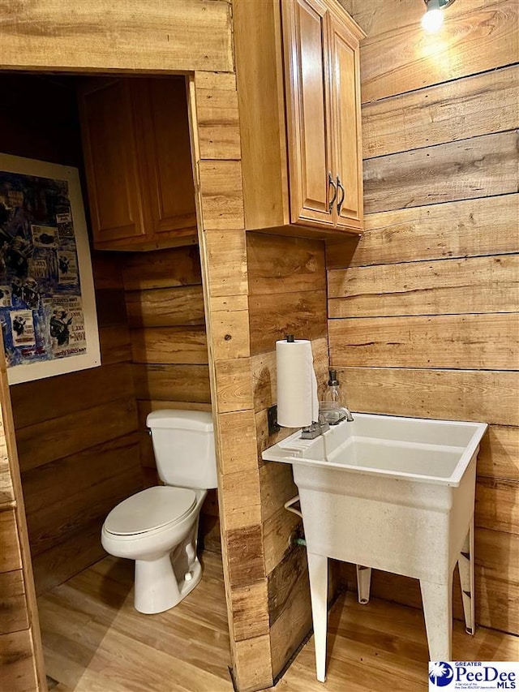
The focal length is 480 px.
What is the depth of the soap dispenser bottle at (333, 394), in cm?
195.9
